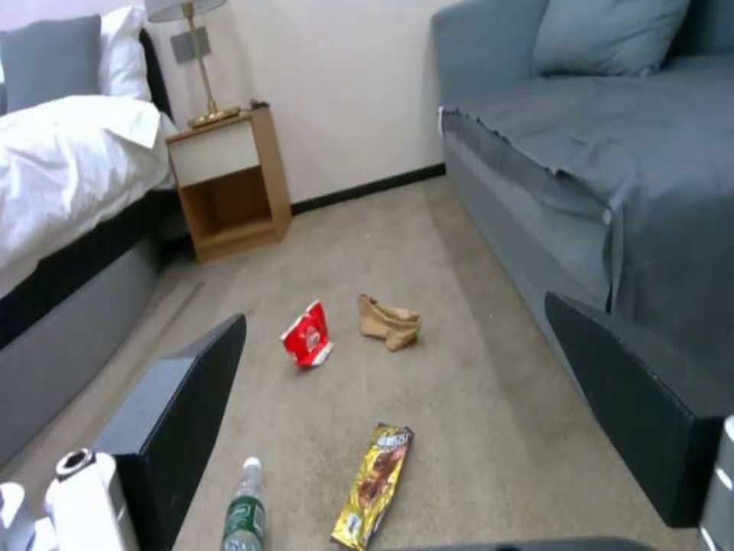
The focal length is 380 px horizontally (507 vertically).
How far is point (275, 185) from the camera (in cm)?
176.3
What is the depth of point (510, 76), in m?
1.620
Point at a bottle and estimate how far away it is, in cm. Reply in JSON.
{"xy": [245, 511], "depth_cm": 54.2}
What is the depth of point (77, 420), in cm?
95.1
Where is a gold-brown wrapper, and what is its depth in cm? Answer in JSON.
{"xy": [373, 488], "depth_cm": 58.3}
